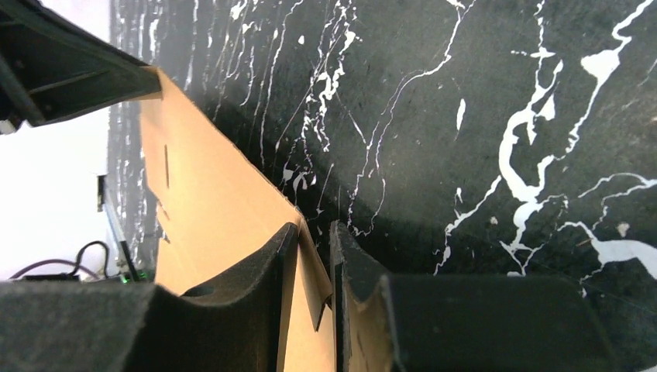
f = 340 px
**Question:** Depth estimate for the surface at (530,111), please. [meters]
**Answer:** 0.100 m.

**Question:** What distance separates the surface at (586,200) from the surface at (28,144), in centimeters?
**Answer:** 80.7 cm.

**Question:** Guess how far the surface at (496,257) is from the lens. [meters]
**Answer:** 0.111 m.

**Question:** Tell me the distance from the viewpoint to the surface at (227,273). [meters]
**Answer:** 0.087 m.

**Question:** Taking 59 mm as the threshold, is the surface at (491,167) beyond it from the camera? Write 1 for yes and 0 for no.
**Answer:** 1

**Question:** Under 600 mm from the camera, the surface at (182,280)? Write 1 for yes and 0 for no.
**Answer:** 1

